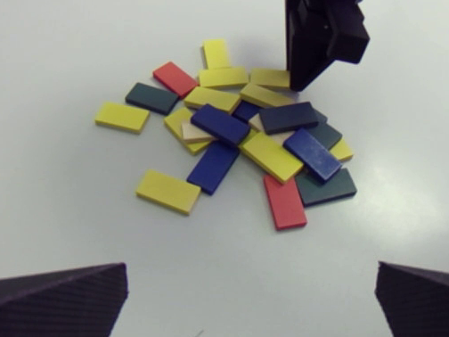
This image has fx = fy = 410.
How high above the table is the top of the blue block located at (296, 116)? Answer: 18 mm
